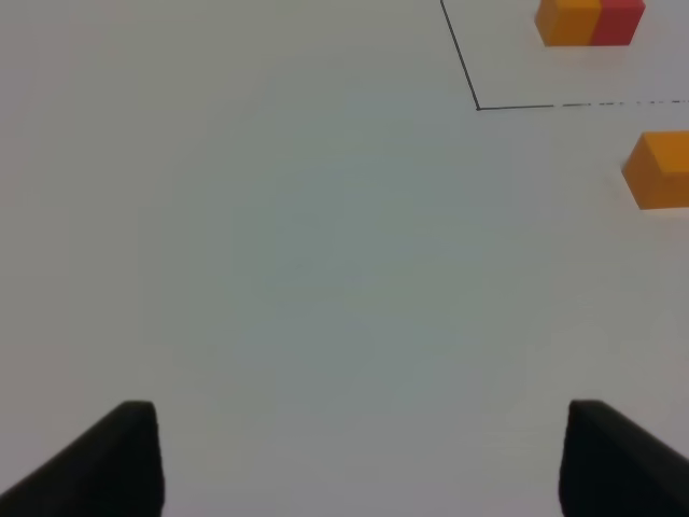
What's the camera's distance to the orange cube seen at column 659, row 169? Report lengths in mm. A rough figure will do. Number only.

436

